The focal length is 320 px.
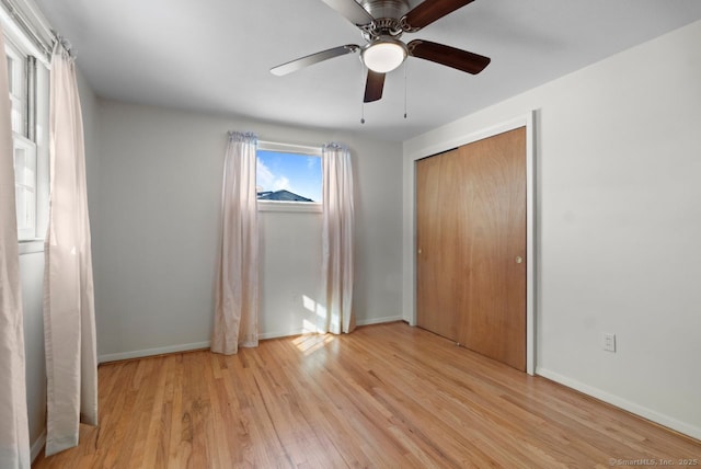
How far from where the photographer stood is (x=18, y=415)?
1.18 metres

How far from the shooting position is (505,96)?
112 inches

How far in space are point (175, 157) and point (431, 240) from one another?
285 centimetres

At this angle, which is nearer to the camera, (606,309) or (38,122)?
(38,122)

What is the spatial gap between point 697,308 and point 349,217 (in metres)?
2.83

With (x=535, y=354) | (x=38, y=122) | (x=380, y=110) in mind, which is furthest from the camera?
(x=380, y=110)

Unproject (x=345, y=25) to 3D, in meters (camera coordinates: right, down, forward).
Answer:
(-0.03, -1.19, 1.84)

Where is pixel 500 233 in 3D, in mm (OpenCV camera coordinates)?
(1363, -5, 2947)

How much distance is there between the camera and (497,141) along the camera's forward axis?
9.76 feet

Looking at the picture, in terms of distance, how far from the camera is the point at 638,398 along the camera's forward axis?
205cm

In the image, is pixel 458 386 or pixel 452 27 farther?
pixel 458 386

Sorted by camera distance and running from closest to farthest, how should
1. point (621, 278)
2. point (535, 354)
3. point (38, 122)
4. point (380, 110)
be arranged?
point (38, 122)
point (621, 278)
point (535, 354)
point (380, 110)

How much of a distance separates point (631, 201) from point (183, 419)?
317 cm

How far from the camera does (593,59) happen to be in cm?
221

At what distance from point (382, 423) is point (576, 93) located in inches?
105

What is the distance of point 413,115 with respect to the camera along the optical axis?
328cm

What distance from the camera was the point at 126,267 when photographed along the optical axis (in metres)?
2.96

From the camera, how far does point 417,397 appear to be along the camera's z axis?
2281 mm

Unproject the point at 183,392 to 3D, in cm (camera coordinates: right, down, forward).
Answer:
(-121, 115, 235)

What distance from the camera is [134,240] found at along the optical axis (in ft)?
9.78

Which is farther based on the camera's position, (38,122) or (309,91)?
(309,91)

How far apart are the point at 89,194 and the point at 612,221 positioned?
392cm

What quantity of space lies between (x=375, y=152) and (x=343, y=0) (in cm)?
279
